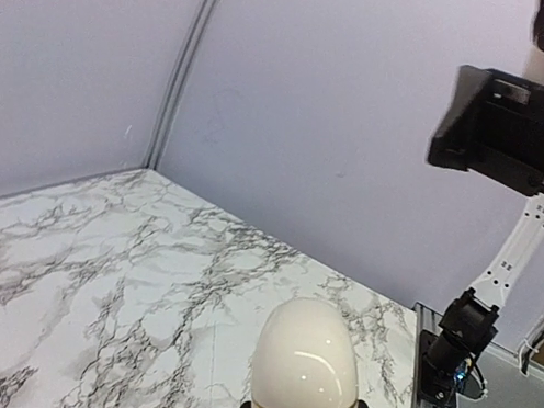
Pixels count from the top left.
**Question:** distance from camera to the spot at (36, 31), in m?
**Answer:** 0.47 meters

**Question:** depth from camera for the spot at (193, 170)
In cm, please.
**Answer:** 90 centimeters

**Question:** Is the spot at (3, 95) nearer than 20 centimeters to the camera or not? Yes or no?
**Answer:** no

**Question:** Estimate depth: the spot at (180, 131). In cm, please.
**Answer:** 89 centimeters

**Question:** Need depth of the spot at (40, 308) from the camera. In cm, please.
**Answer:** 36 centimeters

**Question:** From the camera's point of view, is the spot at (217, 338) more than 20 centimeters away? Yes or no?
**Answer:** yes

